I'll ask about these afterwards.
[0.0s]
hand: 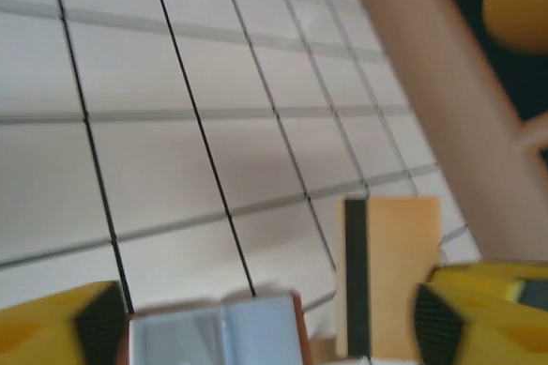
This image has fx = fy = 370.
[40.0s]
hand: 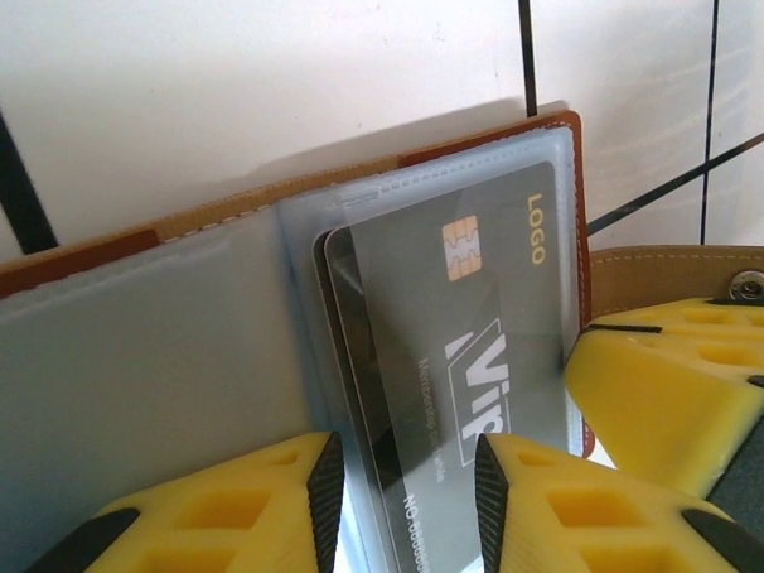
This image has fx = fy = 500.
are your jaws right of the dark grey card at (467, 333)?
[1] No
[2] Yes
[1] No
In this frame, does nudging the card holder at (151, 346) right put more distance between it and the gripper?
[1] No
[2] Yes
[1] No
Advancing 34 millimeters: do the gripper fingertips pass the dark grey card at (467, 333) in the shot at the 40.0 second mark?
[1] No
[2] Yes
[2] Yes
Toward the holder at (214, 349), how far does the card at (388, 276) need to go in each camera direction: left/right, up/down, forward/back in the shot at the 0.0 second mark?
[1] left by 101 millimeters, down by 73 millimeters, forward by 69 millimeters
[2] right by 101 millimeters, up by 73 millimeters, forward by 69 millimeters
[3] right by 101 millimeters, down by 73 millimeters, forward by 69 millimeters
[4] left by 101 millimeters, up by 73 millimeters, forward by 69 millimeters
[1] left by 101 millimeters, down by 73 millimeters, forward by 69 millimeters
